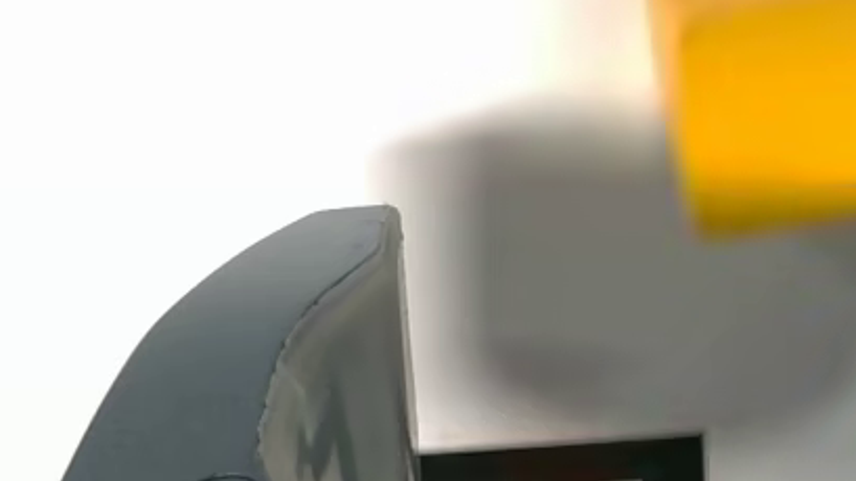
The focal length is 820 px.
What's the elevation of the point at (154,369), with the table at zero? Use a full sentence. Relative to the table, the height of the point at (154,369) is 0.106 m.
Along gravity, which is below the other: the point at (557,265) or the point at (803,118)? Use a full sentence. Of the point at (557,265) and the point at (803,118), the point at (557,265) is lower.
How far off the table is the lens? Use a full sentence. The camera is 0.170 m above the table.
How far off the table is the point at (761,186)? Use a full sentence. The point at (761,186) is 0.043 m above the table.
